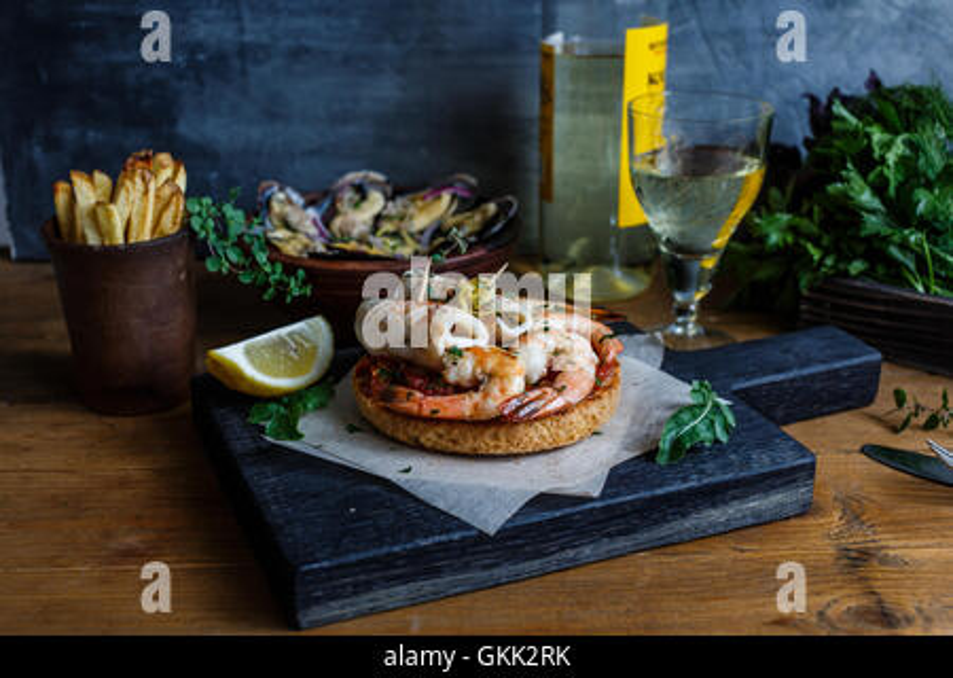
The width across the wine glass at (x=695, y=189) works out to seventy-two millimetres.
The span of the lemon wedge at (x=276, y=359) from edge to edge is thirty-three millimetres.
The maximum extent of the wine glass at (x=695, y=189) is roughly one hundred forty-nine millimetres.
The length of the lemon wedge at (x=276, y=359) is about sixty-five millimetres.
